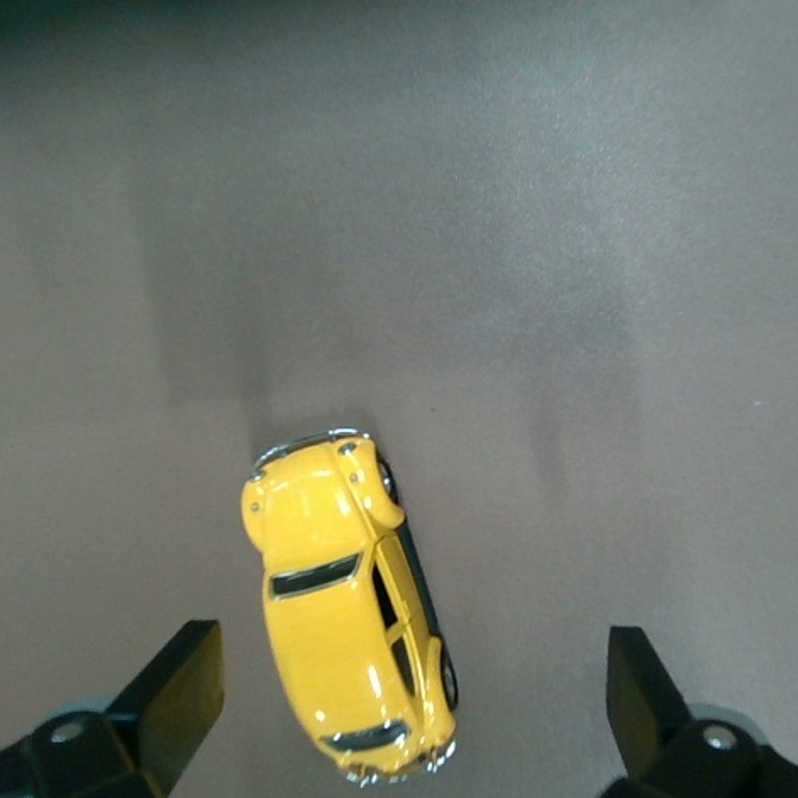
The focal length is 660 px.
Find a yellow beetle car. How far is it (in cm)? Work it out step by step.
Position in the image: (368, 676)
Edges: (270, 635), (425, 586)
Apparent span = sqrt((425 - 270)**2 + (635 - 586)**2) = 163 px
Physical span ~ 5.1 cm
Distance from the camera = focal length * physical span / apparent span = 660 * 5.1 / 163 = 20.7 cm
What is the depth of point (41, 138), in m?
0.23
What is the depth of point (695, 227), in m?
0.20
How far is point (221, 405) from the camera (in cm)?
22.8
